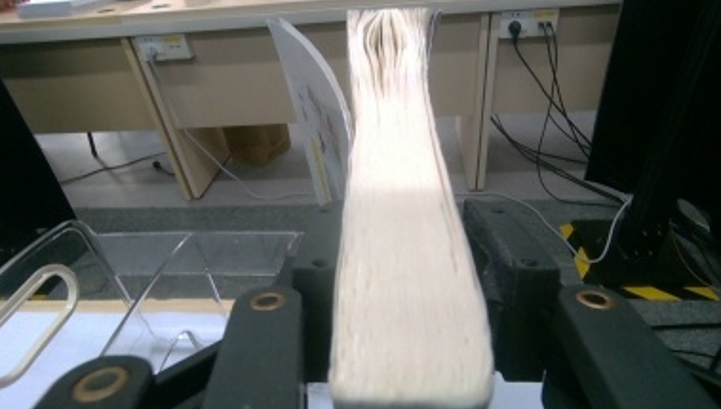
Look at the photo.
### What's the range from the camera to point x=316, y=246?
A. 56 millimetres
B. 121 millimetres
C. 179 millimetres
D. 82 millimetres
D

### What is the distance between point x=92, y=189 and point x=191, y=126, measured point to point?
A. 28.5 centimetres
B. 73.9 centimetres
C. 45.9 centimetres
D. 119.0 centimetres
B

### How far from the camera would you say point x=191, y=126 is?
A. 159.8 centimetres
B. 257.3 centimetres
A

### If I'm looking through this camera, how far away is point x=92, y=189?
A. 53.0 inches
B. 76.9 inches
B

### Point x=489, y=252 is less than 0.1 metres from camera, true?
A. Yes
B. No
A

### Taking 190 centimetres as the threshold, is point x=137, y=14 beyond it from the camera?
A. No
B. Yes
A

